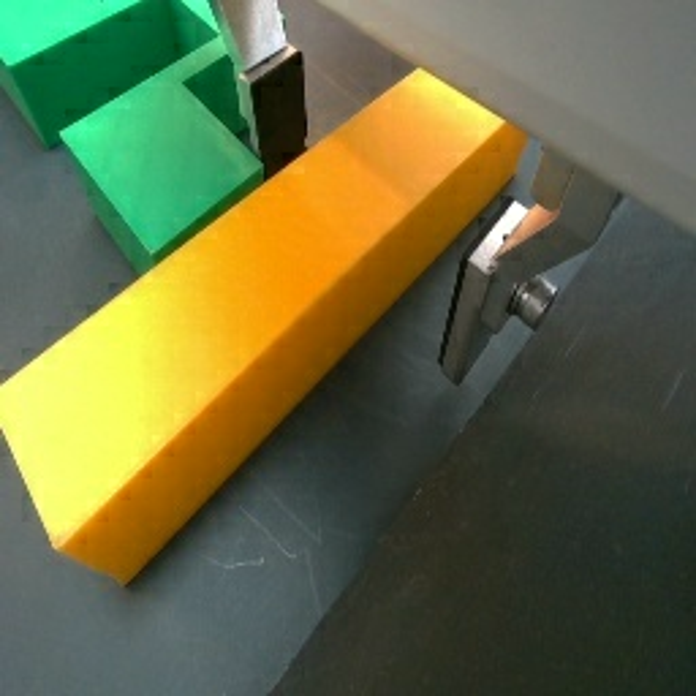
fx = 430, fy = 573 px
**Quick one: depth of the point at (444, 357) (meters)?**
0.13 m

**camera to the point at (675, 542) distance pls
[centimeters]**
7 cm

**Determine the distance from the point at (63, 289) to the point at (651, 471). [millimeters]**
187 mm

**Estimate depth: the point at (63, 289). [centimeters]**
16 cm

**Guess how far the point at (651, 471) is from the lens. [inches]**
3 in

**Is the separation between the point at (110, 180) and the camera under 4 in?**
no

